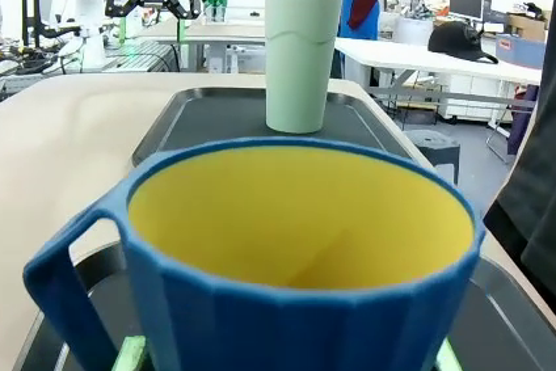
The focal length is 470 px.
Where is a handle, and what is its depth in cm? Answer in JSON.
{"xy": [50, 277], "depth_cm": 11.4}
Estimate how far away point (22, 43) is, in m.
1.93
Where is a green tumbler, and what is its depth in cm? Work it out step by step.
Position in the image: (300, 19)
Opposite edges: (266, 62), (331, 62)
Apparent size = 331 - 266 = 65 px
Real size ~ 7.1 cm
Distance from the camera = focal length * real size / apparent size = 470 * 7.1 / 65 = 51.3 cm
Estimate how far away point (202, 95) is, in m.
0.66
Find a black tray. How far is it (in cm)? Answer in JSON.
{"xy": [201, 114], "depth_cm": 58.5}
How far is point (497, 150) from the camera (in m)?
3.21
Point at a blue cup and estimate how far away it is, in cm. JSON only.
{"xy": [272, 307], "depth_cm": 7.3}
